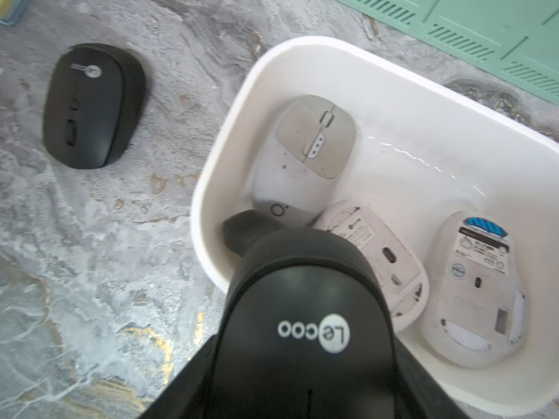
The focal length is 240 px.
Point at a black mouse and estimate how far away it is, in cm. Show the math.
Pixel: (96, 92)
Opposite edges: (80, 168), (107, 45)
Apparent size = √((107 − 80)² + (168 − 45)²) = 126 px
Real size ≈ 9.5 cm
Distance = focal length × real size ÷ apparent size = 240 × 9.5 ÷ 126 = 18.1 cm
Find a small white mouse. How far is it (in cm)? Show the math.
Pixel: (307, 148)
Opposite edges: (264, 144), (339, 176)
Apparent size = √((339 − 264)² + (176 − 144)²) = 82 px
Real size ≈ 6.0 cm
Distance = focal length × real size ÷ apparent size = 240 × 6.0 ÷ 82 = 17.6 cm
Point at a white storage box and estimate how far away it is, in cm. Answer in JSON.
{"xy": [442, 157], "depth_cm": 22.1}
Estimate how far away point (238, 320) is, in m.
0.070
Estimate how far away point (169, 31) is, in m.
0.224
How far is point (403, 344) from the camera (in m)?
0.082
